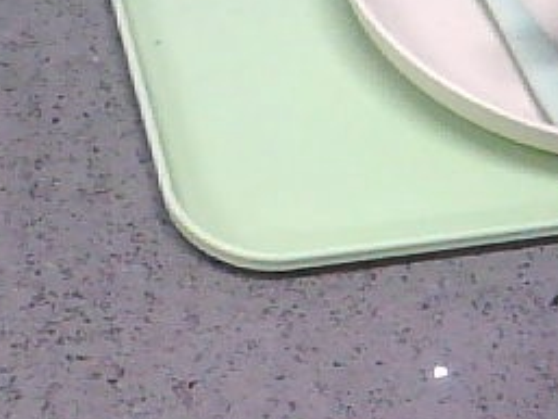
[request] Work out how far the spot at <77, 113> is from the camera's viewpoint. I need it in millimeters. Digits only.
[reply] 383
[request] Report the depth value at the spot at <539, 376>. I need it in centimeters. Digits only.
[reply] 33.3
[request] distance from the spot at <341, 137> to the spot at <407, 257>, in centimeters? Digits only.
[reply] 5.6
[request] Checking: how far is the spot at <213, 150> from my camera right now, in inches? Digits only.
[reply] 14.9
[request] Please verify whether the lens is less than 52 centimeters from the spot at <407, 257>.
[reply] yes
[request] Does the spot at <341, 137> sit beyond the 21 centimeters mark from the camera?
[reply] yes
